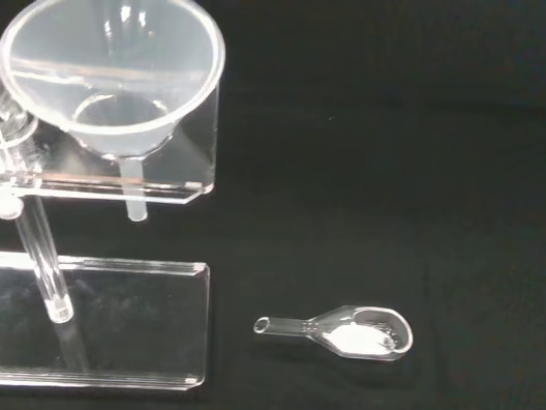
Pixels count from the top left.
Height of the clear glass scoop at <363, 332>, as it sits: 0.8 inches
